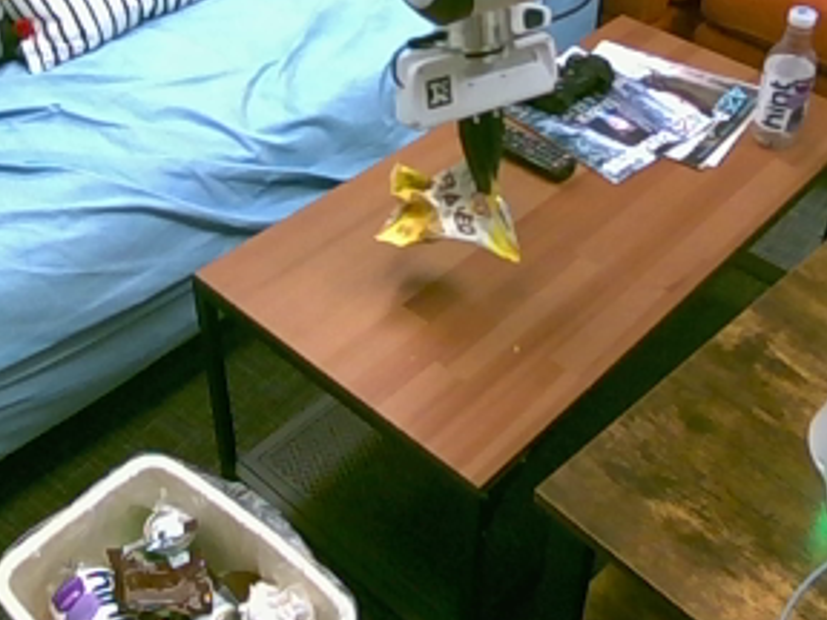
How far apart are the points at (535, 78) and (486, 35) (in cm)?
10.6
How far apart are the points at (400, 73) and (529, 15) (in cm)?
15.7
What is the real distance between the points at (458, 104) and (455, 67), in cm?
4.1
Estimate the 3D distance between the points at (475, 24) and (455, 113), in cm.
9.9
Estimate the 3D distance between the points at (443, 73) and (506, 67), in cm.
8.3
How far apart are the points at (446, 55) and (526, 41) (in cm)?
9.9
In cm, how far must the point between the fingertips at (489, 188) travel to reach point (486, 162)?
3.8
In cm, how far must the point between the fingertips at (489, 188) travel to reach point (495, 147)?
5.0
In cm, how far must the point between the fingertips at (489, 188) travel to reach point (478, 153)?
5.2
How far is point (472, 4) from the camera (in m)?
1.063
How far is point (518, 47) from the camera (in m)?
1.238
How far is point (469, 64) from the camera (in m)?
1.216
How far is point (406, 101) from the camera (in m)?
1.192
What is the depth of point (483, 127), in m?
1.253
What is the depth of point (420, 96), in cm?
119.0
